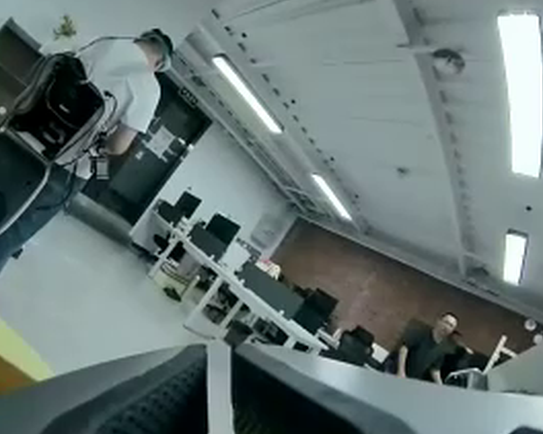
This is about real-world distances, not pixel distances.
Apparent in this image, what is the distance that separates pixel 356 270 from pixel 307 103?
1725 millimetres

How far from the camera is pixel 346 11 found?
1170 millimetres

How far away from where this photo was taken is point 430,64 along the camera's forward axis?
1.156m

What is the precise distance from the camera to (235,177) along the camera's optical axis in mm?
2763

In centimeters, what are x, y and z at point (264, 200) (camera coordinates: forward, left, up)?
(294.7, 6.6, 15.4)

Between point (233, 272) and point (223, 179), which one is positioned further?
point (223, 179)

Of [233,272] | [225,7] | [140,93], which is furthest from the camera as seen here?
[233,272]

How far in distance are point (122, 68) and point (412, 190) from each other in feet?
6.820

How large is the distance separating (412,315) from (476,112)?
1977 mm

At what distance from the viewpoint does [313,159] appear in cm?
247.0

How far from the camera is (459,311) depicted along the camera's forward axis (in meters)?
2.530

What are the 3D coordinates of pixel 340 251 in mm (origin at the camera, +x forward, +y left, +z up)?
(3189, -699, -354)

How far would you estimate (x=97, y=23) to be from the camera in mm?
932

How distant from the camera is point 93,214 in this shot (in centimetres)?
232.9

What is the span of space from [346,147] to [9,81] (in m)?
2.053

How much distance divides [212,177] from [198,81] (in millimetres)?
827

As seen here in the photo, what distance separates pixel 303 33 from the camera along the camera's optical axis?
4.715ft

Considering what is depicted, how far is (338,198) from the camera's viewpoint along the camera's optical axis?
2.676m

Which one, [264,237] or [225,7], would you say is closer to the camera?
[225,7]

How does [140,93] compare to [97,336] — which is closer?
[140,93]

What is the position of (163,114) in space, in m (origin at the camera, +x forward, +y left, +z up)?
(2.451, 0.902, 0.881)

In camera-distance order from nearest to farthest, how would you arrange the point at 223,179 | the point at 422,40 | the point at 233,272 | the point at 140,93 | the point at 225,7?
the point at 140,93 → the point at 422,40 → the point at 225,7 → the point at 233,272 → the point at 223,179

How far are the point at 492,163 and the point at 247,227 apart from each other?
80.67 inches
